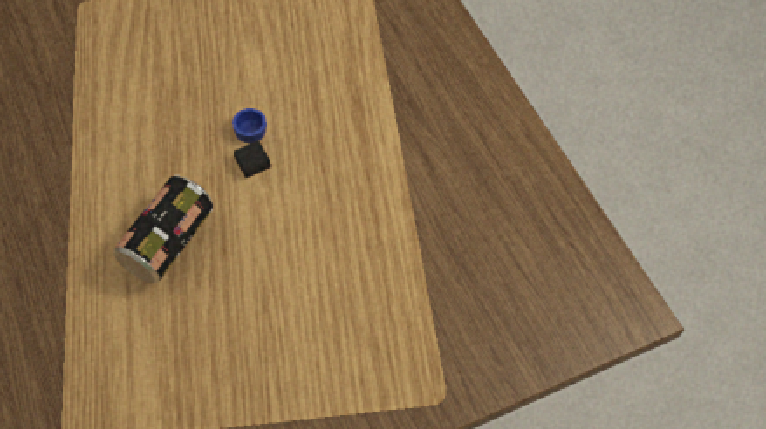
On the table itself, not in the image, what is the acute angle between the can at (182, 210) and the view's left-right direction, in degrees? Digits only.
62
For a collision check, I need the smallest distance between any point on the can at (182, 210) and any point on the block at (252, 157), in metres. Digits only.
0.065
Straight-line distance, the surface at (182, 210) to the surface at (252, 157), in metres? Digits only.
0.134
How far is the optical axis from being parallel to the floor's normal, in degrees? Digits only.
30
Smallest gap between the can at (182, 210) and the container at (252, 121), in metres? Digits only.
0.110
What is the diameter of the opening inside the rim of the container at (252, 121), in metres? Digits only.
0.036
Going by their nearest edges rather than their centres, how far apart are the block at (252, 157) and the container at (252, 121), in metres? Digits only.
0.009
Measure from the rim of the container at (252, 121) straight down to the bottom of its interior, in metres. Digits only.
0.018
